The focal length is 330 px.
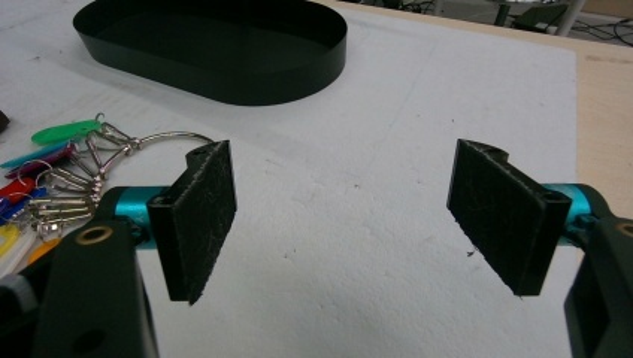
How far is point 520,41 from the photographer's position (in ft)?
1.08

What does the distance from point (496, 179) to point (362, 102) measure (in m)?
0.19

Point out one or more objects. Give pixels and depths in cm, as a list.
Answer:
- black oval tray [224, 82]: 25.3 cm

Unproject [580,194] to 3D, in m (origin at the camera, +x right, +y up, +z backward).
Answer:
(0.067, -0.004, -0.082)

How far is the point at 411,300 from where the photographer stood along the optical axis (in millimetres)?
155

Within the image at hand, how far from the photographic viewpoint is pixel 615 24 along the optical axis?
1.76 meters

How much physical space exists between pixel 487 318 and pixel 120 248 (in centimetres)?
15.2

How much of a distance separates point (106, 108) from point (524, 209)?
0.30 meters

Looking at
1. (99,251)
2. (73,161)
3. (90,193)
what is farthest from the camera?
(73,161)

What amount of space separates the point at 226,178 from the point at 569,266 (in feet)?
0.57

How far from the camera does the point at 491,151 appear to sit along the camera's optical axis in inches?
3.83

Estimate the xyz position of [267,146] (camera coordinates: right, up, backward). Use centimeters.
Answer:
(-3.4, 2.2, -23.1)

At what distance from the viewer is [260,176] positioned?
21.2 cm

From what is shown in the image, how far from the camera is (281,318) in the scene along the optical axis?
0.495 feet

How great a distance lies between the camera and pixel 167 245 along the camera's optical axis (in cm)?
7.4

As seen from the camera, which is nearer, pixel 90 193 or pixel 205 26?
pixel 90 193

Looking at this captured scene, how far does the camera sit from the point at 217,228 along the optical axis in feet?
0.31

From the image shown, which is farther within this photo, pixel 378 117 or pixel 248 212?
pixel 378 117
